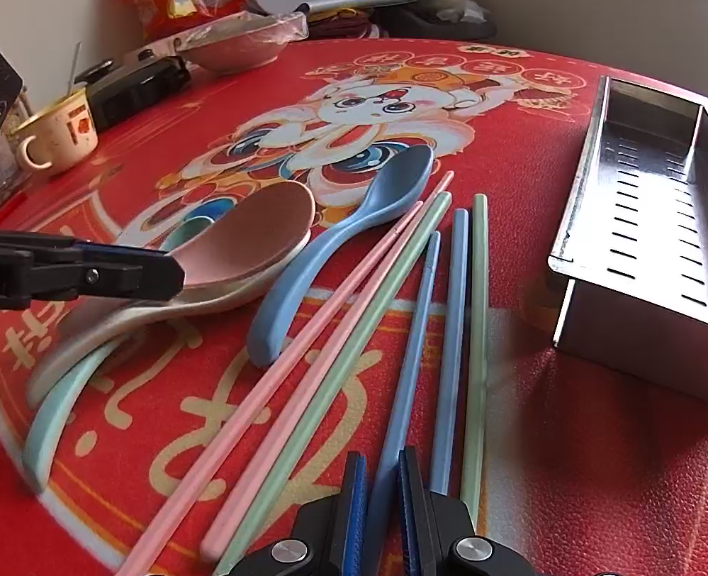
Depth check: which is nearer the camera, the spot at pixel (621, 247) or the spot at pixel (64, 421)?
the spot at pixel (64, 421)
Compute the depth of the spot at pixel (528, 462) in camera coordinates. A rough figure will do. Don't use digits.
five inches
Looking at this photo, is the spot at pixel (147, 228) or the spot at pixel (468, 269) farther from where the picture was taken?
the spot at pixel (147, 228)
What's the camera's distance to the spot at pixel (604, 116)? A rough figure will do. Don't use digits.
nine inches
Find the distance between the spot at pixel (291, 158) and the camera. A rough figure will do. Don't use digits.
twelve inches
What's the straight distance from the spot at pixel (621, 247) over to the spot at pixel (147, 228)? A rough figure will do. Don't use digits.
eleven inches
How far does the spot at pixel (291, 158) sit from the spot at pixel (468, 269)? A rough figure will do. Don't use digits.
seven inches
